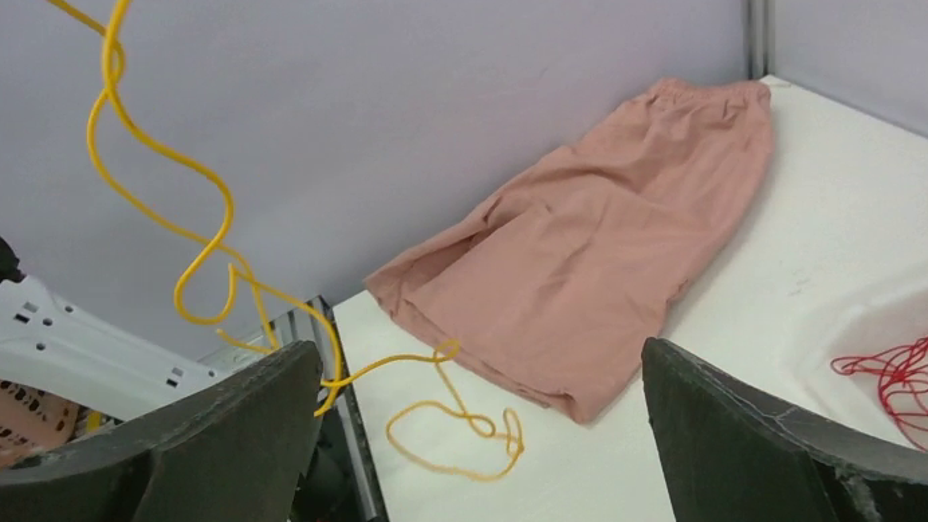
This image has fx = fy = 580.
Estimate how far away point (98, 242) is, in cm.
67.4
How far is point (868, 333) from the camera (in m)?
0.453
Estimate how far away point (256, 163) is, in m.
0.688
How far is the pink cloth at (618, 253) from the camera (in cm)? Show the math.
Actual size ≈ 43.2 cm
Edges: (459, 362), (771, 150)
Apparent size = √((771 - 459)² + (362 - 150)²) = 377 px
Depth = focal length × actual size / apparent size = 580 × 43.2 / 377 = 66.5 cm
